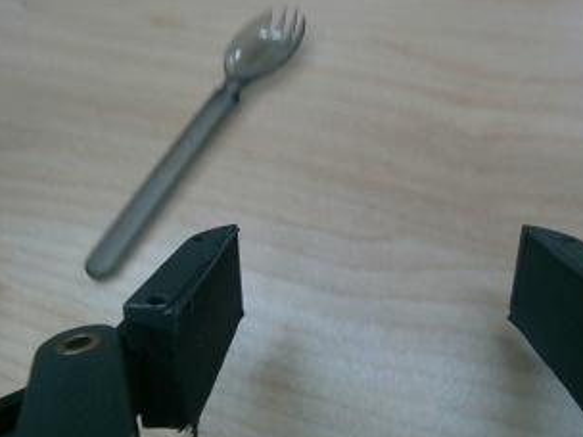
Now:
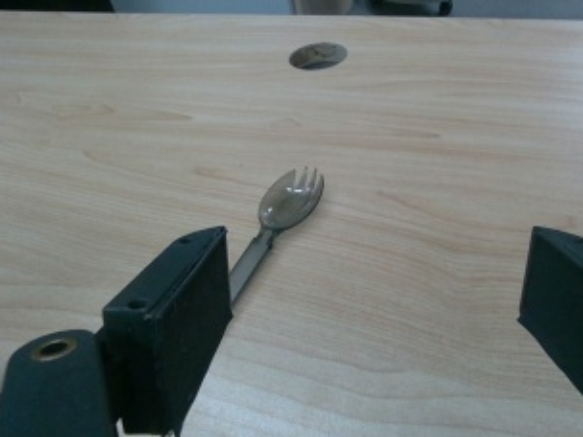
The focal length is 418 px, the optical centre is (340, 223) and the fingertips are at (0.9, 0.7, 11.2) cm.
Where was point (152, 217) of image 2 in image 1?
[99, 72]
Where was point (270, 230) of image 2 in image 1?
[236, 80]
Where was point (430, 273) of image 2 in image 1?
[433, 128]
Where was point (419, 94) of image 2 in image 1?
out of view
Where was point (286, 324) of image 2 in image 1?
[252, 187]
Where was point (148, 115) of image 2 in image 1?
out of view
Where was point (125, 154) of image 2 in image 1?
[70, 3]
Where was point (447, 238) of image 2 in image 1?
[457, 91]
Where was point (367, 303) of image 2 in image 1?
[352, 164]
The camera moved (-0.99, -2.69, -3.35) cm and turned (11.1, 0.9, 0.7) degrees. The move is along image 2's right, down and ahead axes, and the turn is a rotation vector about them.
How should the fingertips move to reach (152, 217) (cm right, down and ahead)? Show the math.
Match in image 1: (99, 72)
Lens distortion: small
With the camera's turn undone = (99, 72) rotated by (-11.1, -0.9, -0.7) degrees = (101, 160)
Disparity in y = 160 - 217 = -57 px
Pixels from centre = 160 - 223 = -63 px
Depth = (focal length × move down - pixels from centre × move ahead) / disparity = (418 × (-2.69) - (-63) × (-3.35)) / (-57) = (-1124.42 - 211.05) / (-57) = -1335.47 / (-57) = 23.4 cm
Right of the camera = (x - centre x) × depth / focal length = (152 - 340) × 23.4 / 418 = -10.5 cm
Down from the camera = (y - centre y) × depth / focal length = (217 - 223) × 23.4 / 418 = -0.3 cm
From the fingertips = (right, down, depth) - fingertips = (-10.5, -0.3, 23.4) - (0.9, 0.7, 11.2) = (-11.4, -1.0, 12.2) cm
Between the fingers? no
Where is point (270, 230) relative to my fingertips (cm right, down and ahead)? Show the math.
Match in image 1: (236, 80)
Lens distortion: small
With the camera's turn undone = (236, 80) rotated by (-11.1, -0.9, -0.7) degrees = (233, 167)
Disparity in y = 167 - 230 = -63 px
Pixels from centre = 167 - 223 = -56 px
Depth = (focal length × move down - pixels from centre × move ahead) / disparity = (418 × (-2.69) - (-56) × (-3.35)) / (-63) = (-1124.42 - 187.6) / (-63) = -1312.02 / (-63) = 20.8 cm
Right of the camera = (x - centre x) × depth / focal length = (270 - 340) × 20.8 / 418 = -3.5 cm
Down from the camera = (y - centre y) × depth / focal length = (230 - 223) × 20.8 / 418 = 0.3 cm
From the fingertips = (right, down, depth) - fingertips = (-3.5, 0.3, 20.8) - (0.9, 0.7, 11.2) = (-4.4, -0.4, 9.6) cm
Between the fingers? no
